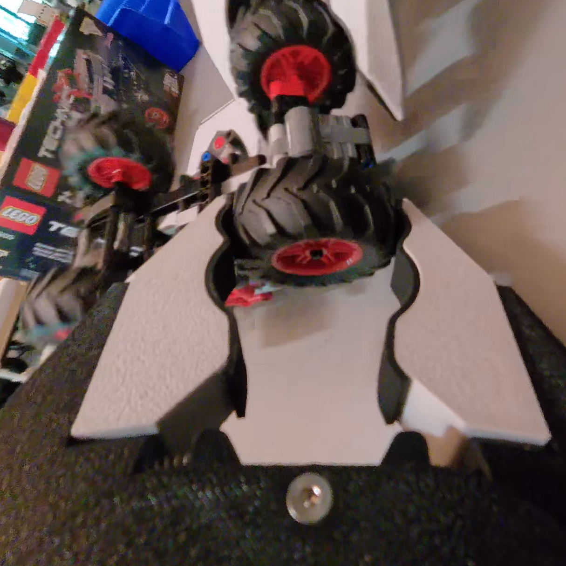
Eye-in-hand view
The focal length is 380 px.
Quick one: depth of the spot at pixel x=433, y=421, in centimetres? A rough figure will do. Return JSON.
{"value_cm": 7}
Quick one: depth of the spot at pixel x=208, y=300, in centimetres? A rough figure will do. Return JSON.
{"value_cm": 9}
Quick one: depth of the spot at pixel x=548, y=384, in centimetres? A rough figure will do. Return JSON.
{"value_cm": 7}
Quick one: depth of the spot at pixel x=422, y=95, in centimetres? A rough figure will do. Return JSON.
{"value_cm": 19}
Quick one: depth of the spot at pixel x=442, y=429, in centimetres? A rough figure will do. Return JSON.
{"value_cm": 7}
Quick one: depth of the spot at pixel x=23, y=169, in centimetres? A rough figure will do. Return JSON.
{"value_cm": 35}
